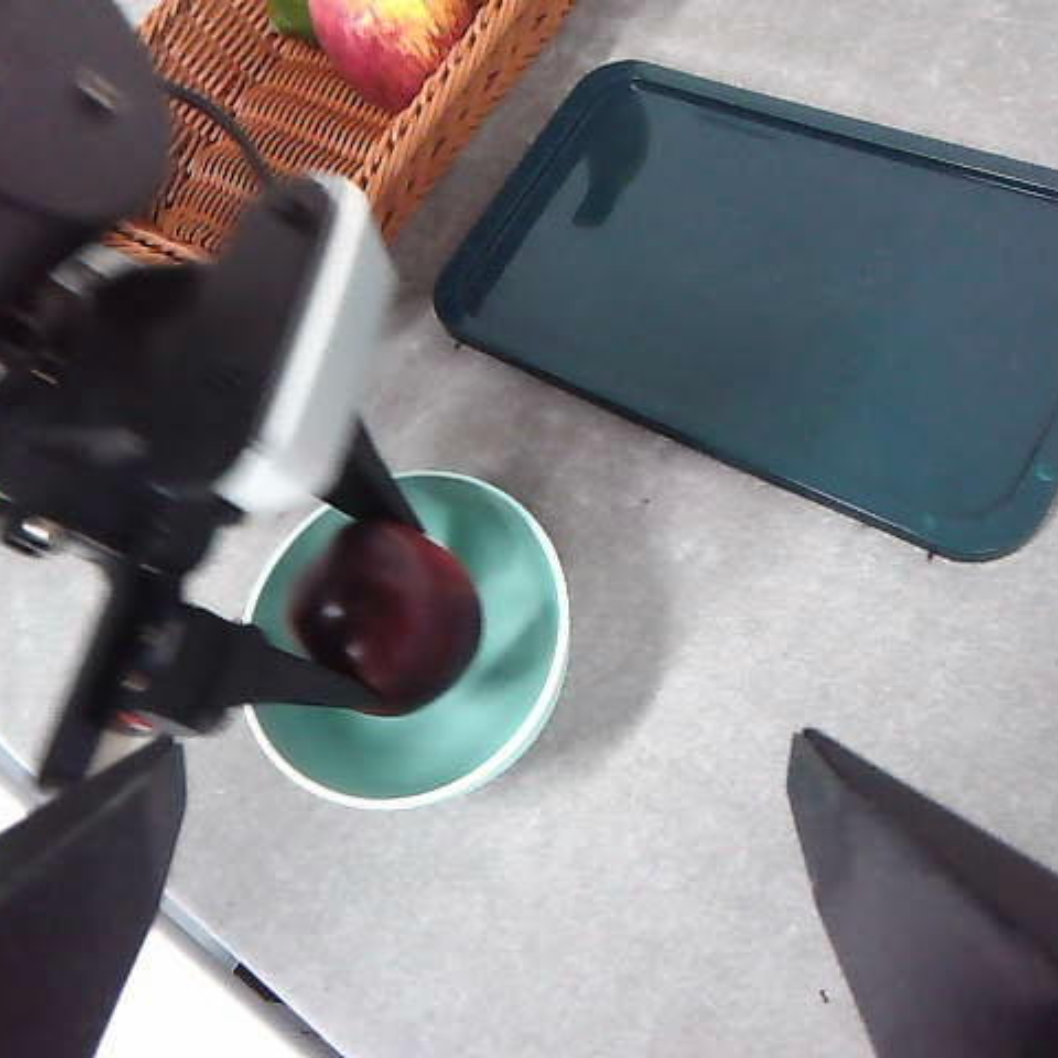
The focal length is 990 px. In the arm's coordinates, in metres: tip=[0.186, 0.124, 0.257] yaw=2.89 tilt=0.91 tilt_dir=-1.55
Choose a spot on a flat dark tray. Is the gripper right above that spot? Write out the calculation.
Flat dark tray: at (801, 289)
Going straight down, the gripper lands at: (722, 949)
Gap right in the picture ~ 0.058 m
Gap up in the picture ~ 0.245 m
Picture right, in the arm's axes = (cos(yaw), sin(yaw)) = (cos(2.89), sin(2.89)) = (-0.969, 0.249)
Picture up, in the arm's axes = (-sin(yaw), cos(yaw)) = (-0.249, -0.969)
Move = gap right * picture right + gap up * picture up = 0.058 * (-0.969, 0.249) + 0.245 * (-0.249, -0.969) = (-0.117, -0.223) m
Target = tip + move = (0.186, 0.124) + (-0.117, -0.223) = (0.069, -0.099) m
Distance to move = sqrt((-0.117)**2 + (-0.223)**2) = 0.252 m
Lined up (within 0.02 m)? 0.252 >= 0.02, so no
